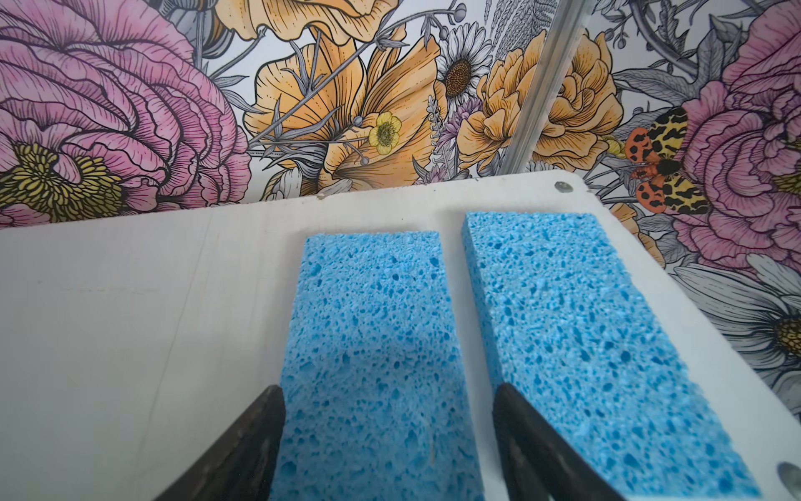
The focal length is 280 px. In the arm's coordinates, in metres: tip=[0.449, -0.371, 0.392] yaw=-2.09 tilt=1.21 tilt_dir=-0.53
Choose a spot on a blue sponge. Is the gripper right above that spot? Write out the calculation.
Blue sponge: pixel (577, 343)
Where the gripper would land: (388, 414)
Offset right in the image ≈ 0.080 m
Offset up in the image ≈ 0.024 m
Image right, in the arm's axes = (cos(yaw), sin(yaw)) = (cos(-2.09), sin(-2.09)) = (-0.496, -0.868)
Image up, in the arm's axes = (-sin(yaw), cos(yaw)) = (0.868, -0.496)
Move = offset right × image right + offset up × image up = 0.080 × (-0.496, -0.868) + 0.024 × (0.868, -0.496) = (-0.019, -0.081) m
New position = tip + move = (0.449, -0.371) + (-0.019, -0.081) = (0.430, -0.452) m
Distance to move = √((-0.019)² + (-0.081)²) = 0.083 m
Lined up (within 0.02 m)? 0.083 ≥ 0.02, so no
